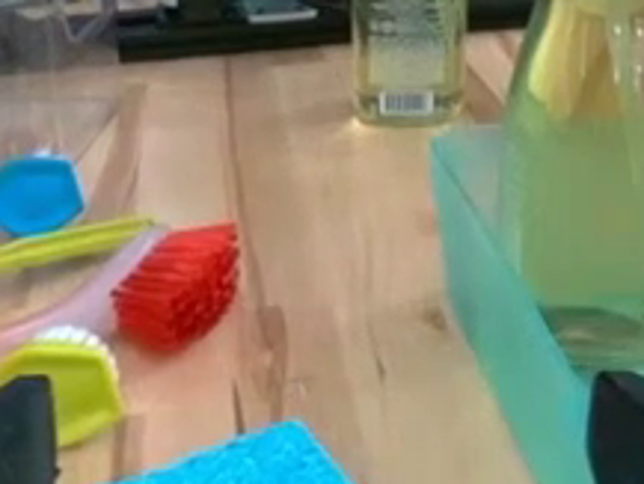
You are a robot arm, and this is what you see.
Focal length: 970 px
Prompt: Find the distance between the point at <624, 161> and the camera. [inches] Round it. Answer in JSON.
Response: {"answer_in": 12}

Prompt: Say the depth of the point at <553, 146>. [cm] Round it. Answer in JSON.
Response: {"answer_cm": 32}

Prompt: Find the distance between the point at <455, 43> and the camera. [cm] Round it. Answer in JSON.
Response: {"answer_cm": 49}

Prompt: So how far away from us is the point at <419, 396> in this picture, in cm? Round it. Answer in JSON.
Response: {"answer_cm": 36}

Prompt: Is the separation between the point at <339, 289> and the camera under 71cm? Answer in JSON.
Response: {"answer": true}

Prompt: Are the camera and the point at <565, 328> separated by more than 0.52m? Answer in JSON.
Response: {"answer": false}

